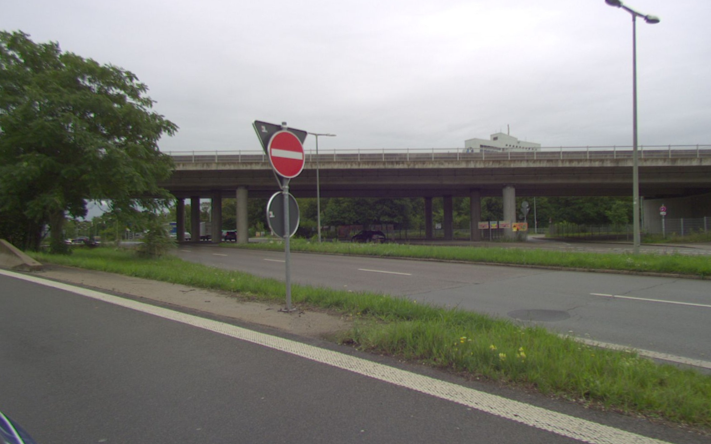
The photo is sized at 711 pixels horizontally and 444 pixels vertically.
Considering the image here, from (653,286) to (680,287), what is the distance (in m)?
0.53

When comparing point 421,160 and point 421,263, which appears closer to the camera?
point 421,263

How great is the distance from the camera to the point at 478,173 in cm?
4400

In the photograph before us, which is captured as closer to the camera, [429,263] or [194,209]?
[429,263]

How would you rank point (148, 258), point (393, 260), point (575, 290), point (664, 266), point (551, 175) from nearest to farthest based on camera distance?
point (575, 290) < point (664, 266) < point (393, 260) < point (148, 258) < point (551, 175)

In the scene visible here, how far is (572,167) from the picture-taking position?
39364 mm

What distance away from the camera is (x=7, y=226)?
2535cm

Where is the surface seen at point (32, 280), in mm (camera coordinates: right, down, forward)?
(-7801, 1377, 11435)

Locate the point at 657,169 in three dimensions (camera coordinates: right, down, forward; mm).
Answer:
(28448, -4765, 41270)

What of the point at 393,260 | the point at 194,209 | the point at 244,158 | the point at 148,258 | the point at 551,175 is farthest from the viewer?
the point at 194,209

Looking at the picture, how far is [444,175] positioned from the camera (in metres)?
44.5

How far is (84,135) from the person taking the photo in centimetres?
1841

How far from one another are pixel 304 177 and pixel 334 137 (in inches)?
502

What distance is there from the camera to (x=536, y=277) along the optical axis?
12.6 meters

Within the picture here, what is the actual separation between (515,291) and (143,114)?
17.9 meters

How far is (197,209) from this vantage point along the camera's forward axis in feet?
211

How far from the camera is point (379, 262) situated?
20495 millimetres

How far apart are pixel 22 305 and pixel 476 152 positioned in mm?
37575

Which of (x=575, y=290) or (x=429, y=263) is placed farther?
(x=429, y=263)

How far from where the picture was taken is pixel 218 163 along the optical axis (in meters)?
45.5

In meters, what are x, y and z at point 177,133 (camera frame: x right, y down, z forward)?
(-8.65, -4.18, 22.46)

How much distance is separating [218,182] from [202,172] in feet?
11.9

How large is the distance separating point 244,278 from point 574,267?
10.0m
